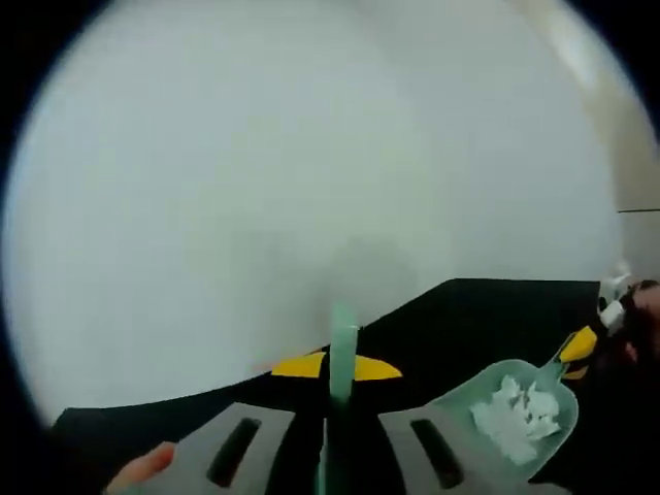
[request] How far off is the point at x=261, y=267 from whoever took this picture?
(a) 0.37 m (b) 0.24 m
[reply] a
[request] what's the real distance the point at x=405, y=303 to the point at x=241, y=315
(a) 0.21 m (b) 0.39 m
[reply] b
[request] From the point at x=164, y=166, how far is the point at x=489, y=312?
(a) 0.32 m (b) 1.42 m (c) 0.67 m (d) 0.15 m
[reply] c
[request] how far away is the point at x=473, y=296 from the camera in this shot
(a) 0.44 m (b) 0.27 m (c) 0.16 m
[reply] a
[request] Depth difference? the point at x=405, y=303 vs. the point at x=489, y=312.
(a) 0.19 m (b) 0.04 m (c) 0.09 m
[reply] a
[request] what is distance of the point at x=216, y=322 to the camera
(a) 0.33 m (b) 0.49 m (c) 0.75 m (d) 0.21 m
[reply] a
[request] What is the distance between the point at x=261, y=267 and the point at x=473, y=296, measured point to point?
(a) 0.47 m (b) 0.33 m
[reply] a
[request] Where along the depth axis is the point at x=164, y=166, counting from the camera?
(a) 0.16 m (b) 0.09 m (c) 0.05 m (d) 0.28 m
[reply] d
